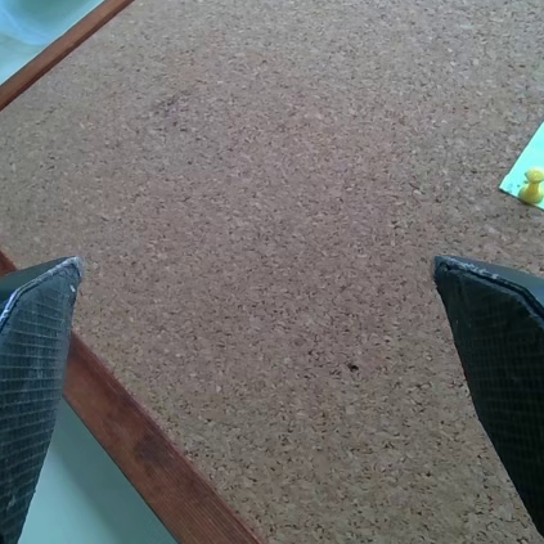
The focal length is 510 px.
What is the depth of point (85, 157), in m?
0.250
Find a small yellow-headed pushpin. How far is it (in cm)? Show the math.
Pixel: (533, 190)
Endpoints: (531, 202), (533, 167)
Apparent size = √((533 - 531)² + (202 - 167)²) = 35 px
Physical size ≈ 1.2 cm
Depth = focal length × physical size / apparent size = 510 × 1.2 / 35 = 17.5 cm
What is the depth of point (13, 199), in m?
0.248
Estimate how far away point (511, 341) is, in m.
0.076
